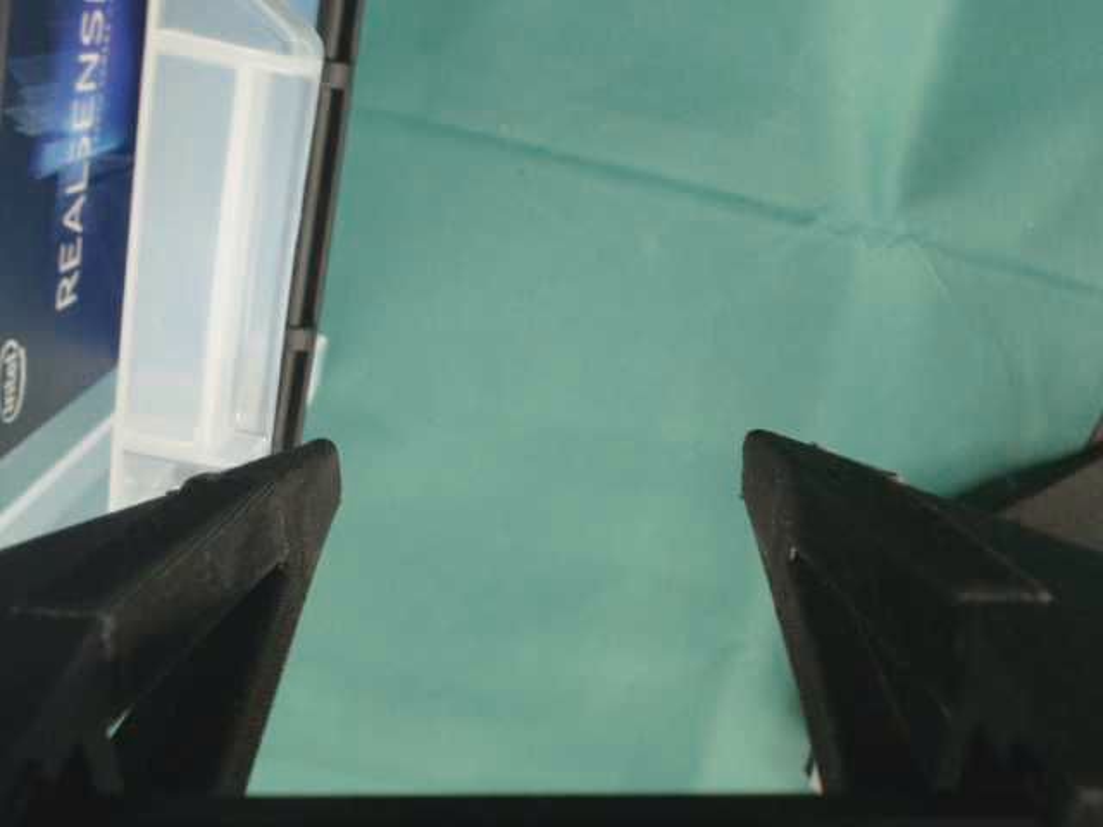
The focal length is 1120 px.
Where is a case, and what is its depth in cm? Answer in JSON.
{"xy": [207, 293], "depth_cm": 18.9}
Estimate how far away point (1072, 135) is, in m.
0.335
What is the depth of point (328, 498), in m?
0.155
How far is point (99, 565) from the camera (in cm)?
10.2
